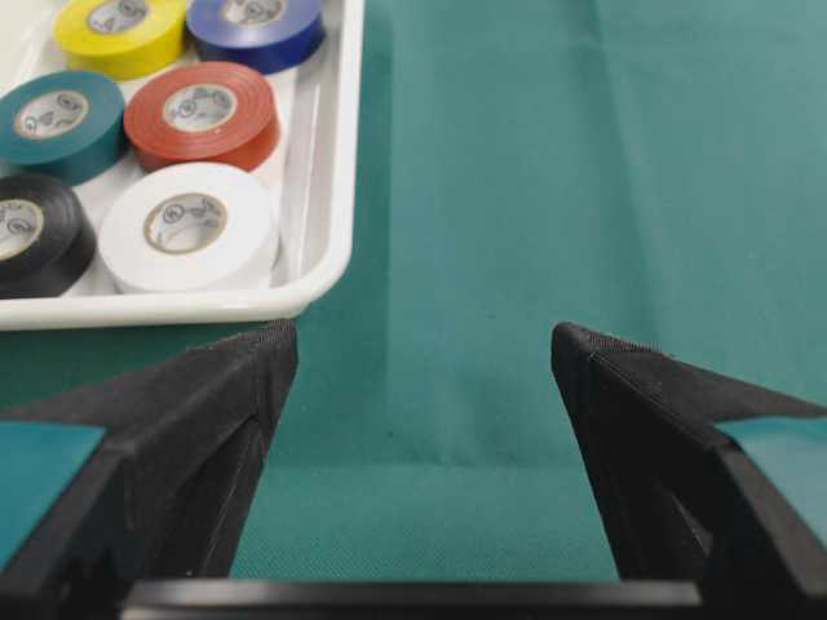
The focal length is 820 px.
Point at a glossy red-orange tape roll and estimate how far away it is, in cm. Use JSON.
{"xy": [211, 110], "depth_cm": 41.7}
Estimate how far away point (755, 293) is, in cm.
34.9
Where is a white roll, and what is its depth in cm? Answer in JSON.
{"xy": [194, 226], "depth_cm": 38.5}
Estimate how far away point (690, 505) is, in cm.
9.8
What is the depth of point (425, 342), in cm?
34.3
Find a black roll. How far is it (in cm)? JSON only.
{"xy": [49, 261], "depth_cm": 35.5}
